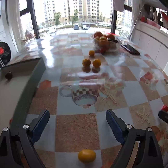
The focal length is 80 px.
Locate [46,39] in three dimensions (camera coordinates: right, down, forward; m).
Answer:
(-0.243, -0.307, 0.439)

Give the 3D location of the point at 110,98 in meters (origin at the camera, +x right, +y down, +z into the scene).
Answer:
(0.050, 0.026, 0.144)

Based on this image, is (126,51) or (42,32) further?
(42,32)

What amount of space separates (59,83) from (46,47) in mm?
270

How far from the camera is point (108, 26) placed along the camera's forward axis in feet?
7.383

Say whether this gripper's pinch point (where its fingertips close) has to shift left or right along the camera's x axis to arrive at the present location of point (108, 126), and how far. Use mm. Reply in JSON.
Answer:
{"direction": "right", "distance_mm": 50}

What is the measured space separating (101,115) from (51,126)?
0.084m

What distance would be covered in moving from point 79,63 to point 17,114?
195 millimetres

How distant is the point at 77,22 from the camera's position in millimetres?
2641

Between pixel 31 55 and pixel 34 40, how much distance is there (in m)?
0.339

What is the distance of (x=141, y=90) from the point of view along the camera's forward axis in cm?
15.7

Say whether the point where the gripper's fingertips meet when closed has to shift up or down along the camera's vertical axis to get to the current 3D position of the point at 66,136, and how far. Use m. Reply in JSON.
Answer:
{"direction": "down", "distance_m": 0.035}

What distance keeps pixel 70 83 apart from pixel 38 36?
185.6 cm

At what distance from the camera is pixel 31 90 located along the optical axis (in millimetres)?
133

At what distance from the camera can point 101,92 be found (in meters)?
0.154

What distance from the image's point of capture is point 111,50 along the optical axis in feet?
0.901

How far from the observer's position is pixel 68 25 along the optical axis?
2.661 m

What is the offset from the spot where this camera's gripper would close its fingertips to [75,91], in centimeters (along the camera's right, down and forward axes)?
(-0.7, -2.7, 2.6)

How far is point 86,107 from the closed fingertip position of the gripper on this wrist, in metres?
0.016

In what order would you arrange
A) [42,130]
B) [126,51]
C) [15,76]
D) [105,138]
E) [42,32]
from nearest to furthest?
[42,130] < [105,138] < [15,76] < [126,51] < [42,32]

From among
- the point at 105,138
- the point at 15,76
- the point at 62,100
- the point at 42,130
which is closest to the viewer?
the point at 42,130

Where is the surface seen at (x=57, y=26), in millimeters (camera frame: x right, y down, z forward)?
(-1016, -2397, 2497)

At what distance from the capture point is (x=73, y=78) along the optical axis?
17.9cm

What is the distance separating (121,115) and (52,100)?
0.126m

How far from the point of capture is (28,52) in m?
0.314

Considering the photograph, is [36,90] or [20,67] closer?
[36,90]

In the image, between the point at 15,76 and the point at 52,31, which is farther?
the point at 52,31
